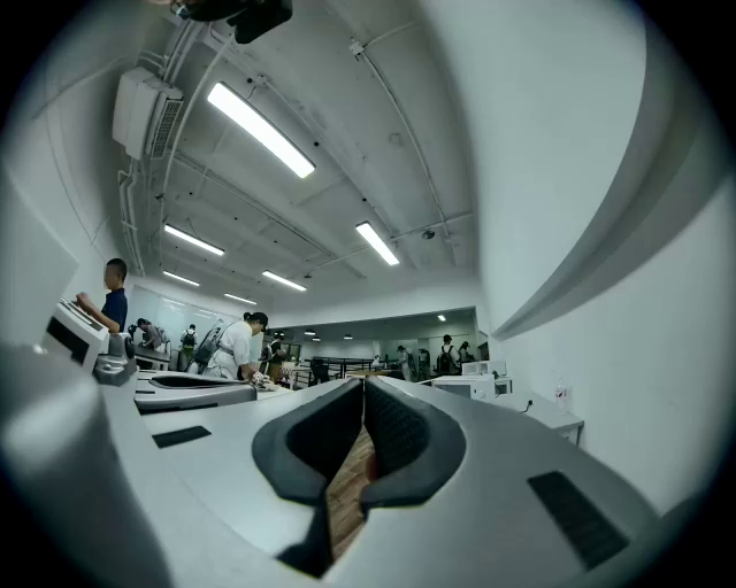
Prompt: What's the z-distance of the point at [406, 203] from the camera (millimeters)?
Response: 2415 millimeters.

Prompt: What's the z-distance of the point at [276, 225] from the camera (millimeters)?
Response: 3116 millimeters.

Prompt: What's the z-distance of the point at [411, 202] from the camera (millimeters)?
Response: 2379 millimeters.

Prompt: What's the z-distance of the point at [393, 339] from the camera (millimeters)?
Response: 5837 millimeters.

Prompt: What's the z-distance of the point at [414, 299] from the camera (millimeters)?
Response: 3953 millimeters.

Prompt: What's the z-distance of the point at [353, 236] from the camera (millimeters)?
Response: 3286 millimeters.

